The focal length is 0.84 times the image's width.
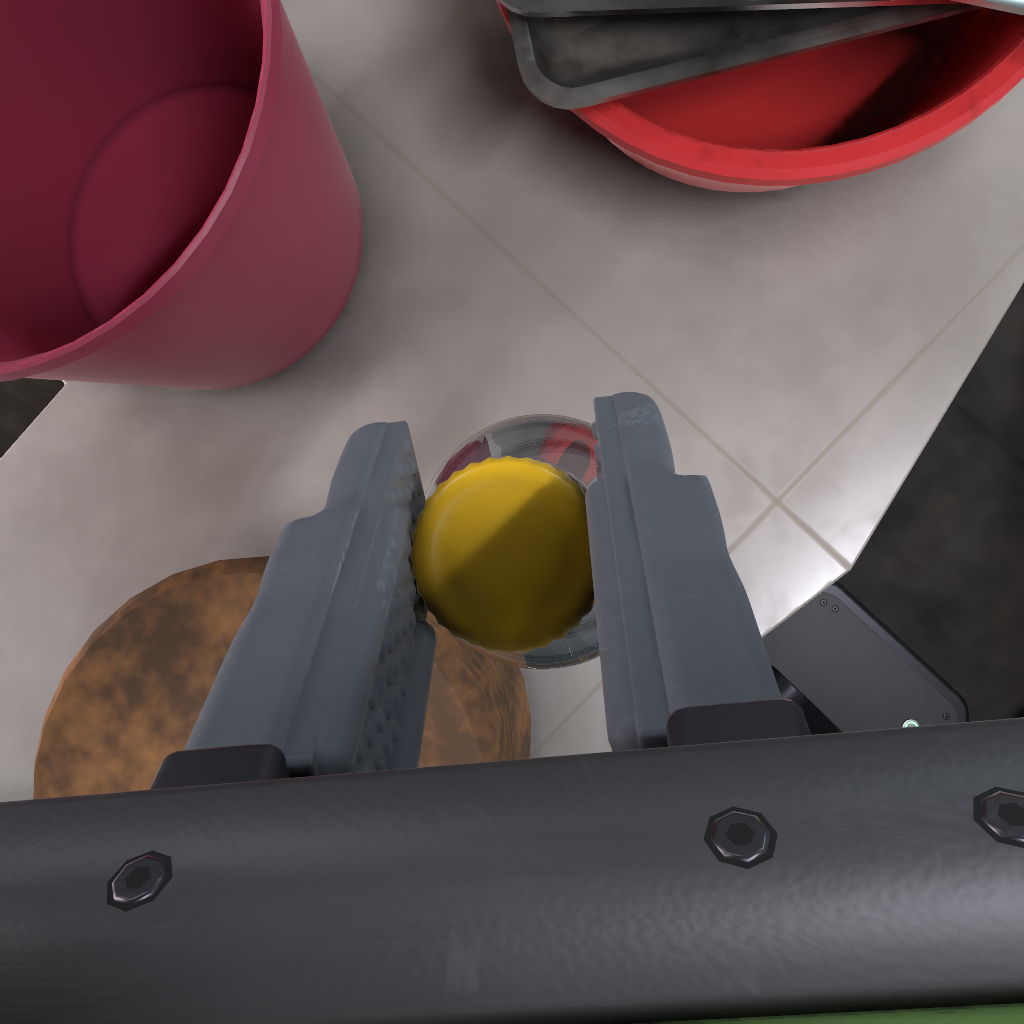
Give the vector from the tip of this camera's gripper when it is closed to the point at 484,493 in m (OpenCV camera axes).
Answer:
(-0.004, 0.003, -0.020)

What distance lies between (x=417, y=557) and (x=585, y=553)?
26 mm

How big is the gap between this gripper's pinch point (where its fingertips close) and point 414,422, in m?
0.404

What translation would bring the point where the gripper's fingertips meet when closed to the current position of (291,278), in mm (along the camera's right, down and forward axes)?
(-112, -113, 285)

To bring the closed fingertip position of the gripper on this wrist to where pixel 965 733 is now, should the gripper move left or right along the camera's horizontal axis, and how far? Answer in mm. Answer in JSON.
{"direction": "right", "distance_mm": 34}

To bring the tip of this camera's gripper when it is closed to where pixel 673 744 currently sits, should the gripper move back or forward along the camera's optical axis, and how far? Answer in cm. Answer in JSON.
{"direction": "back", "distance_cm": 7.5}

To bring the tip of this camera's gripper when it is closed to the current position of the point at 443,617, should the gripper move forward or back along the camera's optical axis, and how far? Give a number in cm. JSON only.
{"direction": "back", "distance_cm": 2.0}

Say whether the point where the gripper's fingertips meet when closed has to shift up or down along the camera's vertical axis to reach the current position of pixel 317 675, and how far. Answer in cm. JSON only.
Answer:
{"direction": "down", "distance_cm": 2.4}

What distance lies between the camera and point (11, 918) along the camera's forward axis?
6.2cm

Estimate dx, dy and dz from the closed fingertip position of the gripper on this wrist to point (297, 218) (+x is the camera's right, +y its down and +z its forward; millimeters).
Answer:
(-101, -132, 254)

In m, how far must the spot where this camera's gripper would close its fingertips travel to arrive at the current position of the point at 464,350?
0.406

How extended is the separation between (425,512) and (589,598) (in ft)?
0.094

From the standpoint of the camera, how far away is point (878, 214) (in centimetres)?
52.1

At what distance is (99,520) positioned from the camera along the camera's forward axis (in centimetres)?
57.1

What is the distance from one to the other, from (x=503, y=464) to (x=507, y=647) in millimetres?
28

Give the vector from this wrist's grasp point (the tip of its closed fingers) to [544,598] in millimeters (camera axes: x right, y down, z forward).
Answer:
(5, 19, -21)

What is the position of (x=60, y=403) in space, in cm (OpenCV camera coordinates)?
(-30.0, -7.2, 57.4)

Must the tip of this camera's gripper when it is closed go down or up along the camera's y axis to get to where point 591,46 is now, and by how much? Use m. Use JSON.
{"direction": "up", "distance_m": 0.223}

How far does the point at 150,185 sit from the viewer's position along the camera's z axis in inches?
22.23

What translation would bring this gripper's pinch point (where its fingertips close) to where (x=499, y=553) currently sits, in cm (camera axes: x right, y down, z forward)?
(-0.2, 1.2, -2.0)
